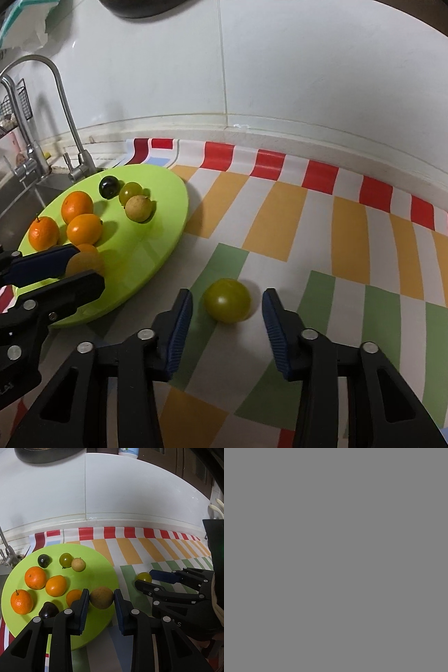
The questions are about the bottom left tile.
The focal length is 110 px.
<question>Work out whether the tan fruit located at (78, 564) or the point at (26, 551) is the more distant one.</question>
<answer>The point at (26, 551)</answer>
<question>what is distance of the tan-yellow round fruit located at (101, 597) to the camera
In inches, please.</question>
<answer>About 4.2 in</answer>
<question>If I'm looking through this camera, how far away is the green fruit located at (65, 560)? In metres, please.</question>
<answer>About 0.180 m</answer>
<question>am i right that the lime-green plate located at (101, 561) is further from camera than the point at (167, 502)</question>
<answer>No</answer>
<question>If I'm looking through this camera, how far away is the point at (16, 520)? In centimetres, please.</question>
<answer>About 20.5 cm</answer>
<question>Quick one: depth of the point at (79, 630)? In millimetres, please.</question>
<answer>About 59 mm</answer>
